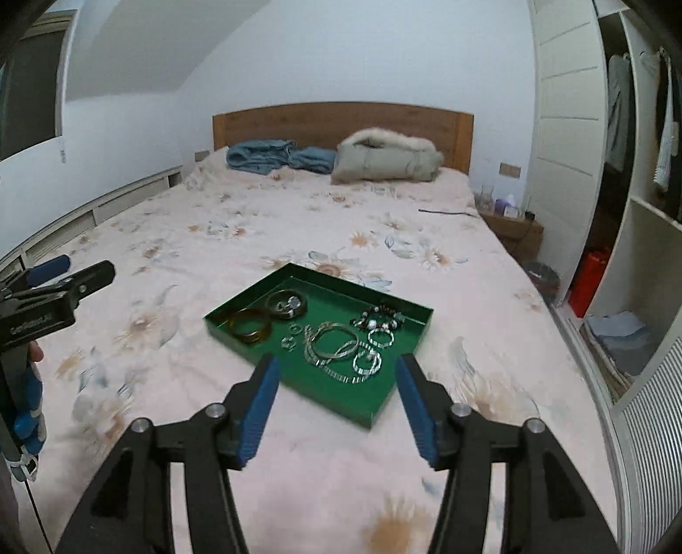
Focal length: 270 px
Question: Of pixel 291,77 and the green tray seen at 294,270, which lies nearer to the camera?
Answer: The closer one is the green tray seen at 294,270.

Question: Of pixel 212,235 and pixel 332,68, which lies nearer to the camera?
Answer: The closer one is pixel 212,235.

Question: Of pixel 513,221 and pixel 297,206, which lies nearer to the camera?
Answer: The closer one is pixel 297,206.

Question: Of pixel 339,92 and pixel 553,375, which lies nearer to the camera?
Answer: The closer one is pixel 553,375.

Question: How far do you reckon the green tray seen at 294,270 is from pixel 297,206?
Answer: Best guess: 527 millimetres.

